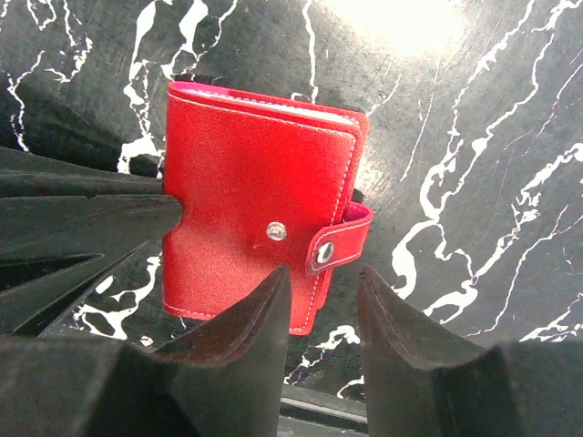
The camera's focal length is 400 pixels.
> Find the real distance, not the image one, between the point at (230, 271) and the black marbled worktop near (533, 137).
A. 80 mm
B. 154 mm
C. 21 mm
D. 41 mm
B.
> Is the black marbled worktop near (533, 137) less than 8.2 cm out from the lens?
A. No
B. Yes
A.
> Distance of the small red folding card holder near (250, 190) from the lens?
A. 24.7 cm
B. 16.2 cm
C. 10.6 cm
B.
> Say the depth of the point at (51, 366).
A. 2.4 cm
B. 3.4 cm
B.
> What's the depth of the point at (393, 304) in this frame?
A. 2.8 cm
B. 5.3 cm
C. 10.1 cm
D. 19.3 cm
C.
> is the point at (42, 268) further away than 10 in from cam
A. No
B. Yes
A.
